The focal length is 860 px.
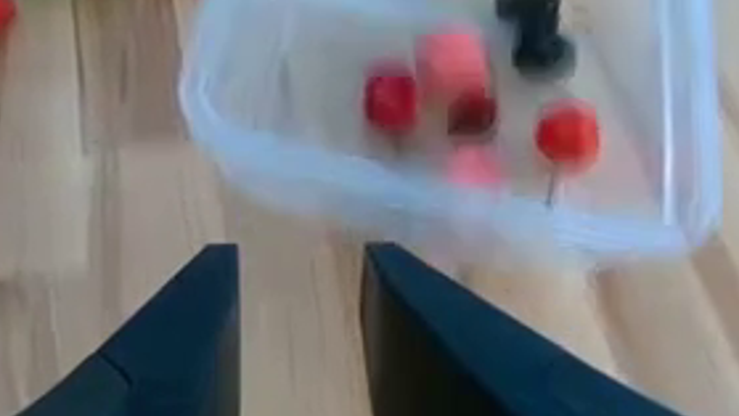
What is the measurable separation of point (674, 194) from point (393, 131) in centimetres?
10.4

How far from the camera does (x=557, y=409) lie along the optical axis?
2.76 inches

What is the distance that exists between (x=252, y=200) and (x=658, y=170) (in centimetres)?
16.3

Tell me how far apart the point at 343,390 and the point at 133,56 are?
15.8cm

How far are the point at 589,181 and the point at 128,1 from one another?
0.203m

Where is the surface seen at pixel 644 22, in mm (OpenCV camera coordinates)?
(120, -83, 402)

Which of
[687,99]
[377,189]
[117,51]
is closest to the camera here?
[377,189]

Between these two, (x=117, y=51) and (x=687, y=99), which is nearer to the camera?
(x=687, y=99)

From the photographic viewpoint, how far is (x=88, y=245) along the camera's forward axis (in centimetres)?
30.2

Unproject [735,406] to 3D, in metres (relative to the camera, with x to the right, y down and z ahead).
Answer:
(0.121, 0.066, 0.322)

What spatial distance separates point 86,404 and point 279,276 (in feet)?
0.809

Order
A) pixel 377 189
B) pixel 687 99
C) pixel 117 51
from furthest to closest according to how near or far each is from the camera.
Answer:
pixel 117 51 > pixel 687 99 > pixel 377 189

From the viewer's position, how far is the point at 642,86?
1.263ft

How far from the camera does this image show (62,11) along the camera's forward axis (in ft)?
1.141

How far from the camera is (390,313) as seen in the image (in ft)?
0.308

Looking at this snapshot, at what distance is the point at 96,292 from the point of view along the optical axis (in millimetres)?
294

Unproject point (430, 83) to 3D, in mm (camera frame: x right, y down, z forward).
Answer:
(23, -51, 357)

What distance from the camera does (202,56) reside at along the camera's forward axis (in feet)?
0.905

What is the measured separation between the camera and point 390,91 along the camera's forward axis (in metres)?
0.344

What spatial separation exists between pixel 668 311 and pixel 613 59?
0.373 feet

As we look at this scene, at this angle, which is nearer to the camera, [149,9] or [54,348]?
[54,348]

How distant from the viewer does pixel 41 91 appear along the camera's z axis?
328mm
